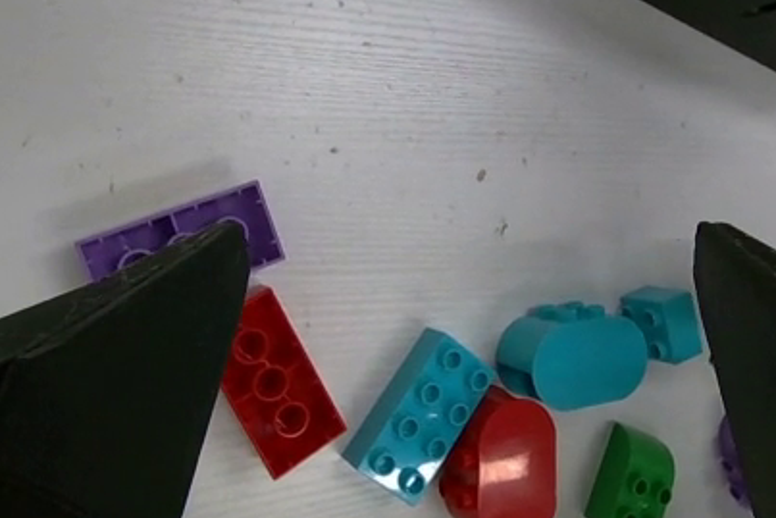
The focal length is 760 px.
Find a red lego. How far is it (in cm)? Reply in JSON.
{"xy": [278, 395], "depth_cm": 27.7}
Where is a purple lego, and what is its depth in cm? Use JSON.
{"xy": [110, 251], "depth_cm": 25.4}
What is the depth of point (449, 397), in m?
0.313
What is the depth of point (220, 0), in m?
0.297
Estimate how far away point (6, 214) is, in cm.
25.7
